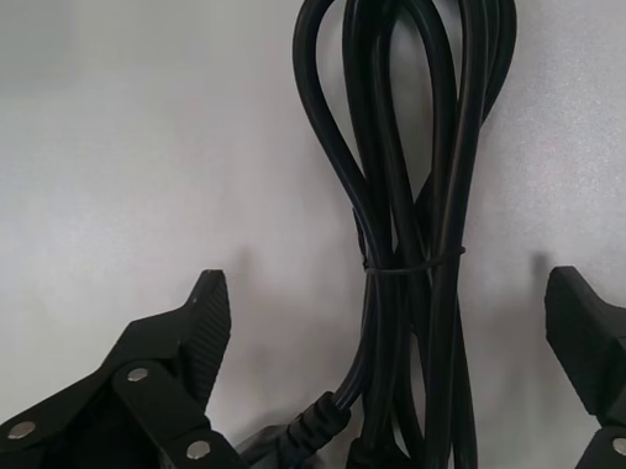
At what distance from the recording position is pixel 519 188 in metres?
0.163

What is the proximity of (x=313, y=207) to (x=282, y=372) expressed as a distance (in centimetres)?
5.7

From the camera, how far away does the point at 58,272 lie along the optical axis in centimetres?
19.1

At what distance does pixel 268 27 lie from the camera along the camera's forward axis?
172 millimetres

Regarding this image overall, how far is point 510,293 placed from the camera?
16.7 cm

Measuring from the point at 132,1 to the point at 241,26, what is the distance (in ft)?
0.117

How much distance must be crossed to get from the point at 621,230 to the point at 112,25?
17.3 cm

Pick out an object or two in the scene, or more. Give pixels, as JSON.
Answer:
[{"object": "cord", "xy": [409, 206]}]

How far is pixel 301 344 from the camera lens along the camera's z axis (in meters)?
0.181

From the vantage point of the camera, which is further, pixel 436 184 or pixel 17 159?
pixel 17 159

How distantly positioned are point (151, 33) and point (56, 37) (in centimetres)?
3.2

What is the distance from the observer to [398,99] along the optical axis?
0.158 meters

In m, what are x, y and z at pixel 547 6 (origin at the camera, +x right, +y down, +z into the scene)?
(0.069, -0.067, 0.156)

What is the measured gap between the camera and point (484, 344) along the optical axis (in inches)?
6.69

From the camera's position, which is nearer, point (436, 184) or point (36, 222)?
point (436, 184)

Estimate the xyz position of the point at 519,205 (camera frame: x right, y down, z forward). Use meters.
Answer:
(0.064, -0.009, 0.163)

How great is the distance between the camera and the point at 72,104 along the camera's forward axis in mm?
183
